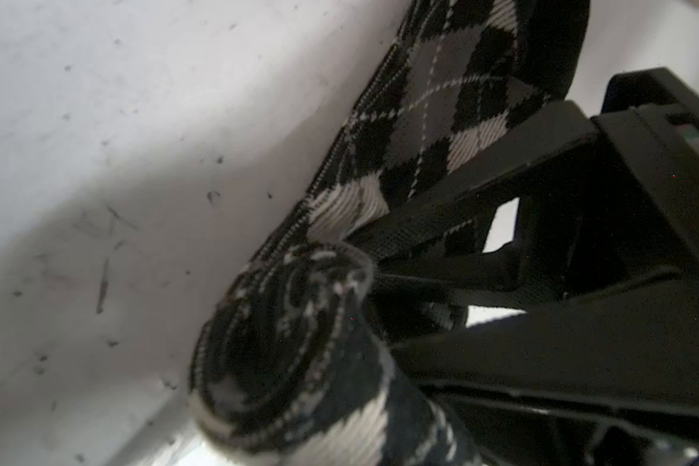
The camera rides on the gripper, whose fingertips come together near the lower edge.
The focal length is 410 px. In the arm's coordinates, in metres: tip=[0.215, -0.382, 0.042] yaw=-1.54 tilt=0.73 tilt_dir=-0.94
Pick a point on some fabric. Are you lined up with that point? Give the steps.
Fabric: pixel (304, 400)
Going straight down, the gripper lands at: (291, 403)
Gap right in the picture ≈ -0.023 m (measured in the arm's xy plane; from this camera angle, the point appears right of the landing spot)
Gap up in the picture ≈ 0.028 m
Picture right, in the arm's axes = (cos(yaw), sin(yaw)) = (cos(-1.54), sin(-1.54)) = (0.031, -1.000)
Picture up, in the arm's axes = (-sin(yaw), cos(yaw)) = (1.000, 0.031)
Move = gap right · picture right + gap up · picture up = -0.023 · (0.031, -1.000) + 0.028 · (1.000, 0.031) = (0.027, 0.024) m
Target = tip + move = (0.215, -0.382) + (0.027, 0.024) = (0.242, -0.358) m
Distance to move = √(0.027² + 0.024²) = 0.036 m
Lined up (within 0.02 m)? 0.036 ≥ 0.02, so no
